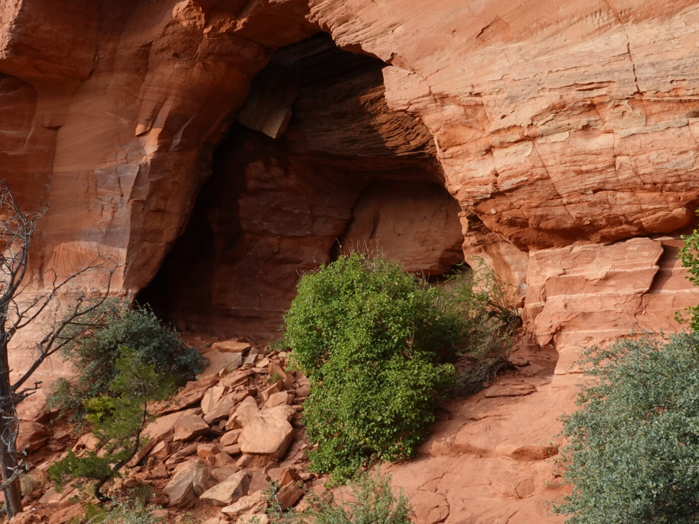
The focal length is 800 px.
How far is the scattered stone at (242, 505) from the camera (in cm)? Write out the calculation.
Endpoints: (223, 513), (264, 493)
True span: about 39.8 cm
Span in pixels = sqrt((264 - 223)^2 + (513 - 493)^2) = 46 px
Distance = focal length * true span / span in pixels = 800 * 39.8 / 46 = 692.2 cm
